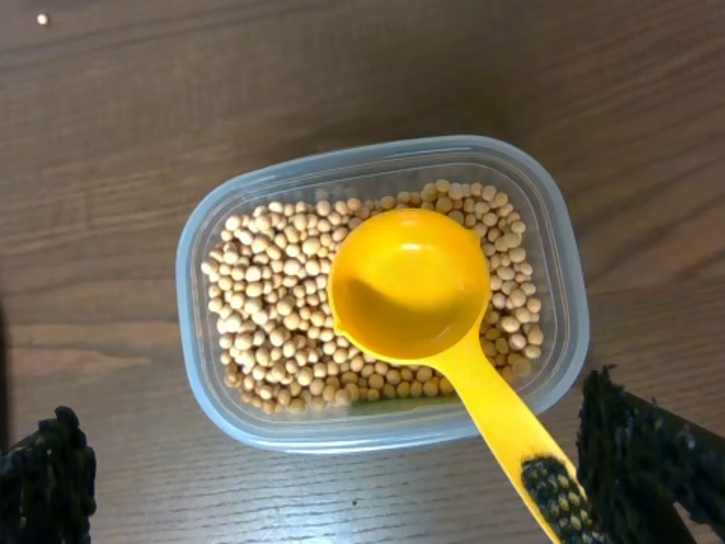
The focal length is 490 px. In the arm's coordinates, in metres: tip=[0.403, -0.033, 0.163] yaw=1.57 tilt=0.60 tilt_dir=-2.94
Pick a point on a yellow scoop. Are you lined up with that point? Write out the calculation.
Yellow scoop: pixel (410, 271)
Going straight down, the gripper lands at: (355, 395)
Offset right in the image ~ 0.024 m
Offset up in the image ~ 0.053 m
Image right, in the arm's axes = (cos(yaw), sin(yaw)) = (cos(1.57), sin(1.57)) = (0.001, 1.000)
Image up, in the arm's axes = (-sin(yaw), cos(yaw)) = (-1.000, 0.001)
Move = offset right * image right + offset up * image up = 0.024 * (0.001, 1.000) + 0.053 * (-1.000, 0.001) = (-0.053, 0.024) m
Target = tip + move = (0.403, -0.033) + (-0.053, 0.024) = (0.350, -0.009) m
Length of the move = sqrt((-0.053)**2 + 0.024**2) = 0.058 m
Lined up (within 0.02 m)? 0.058 >= 0.02, so no
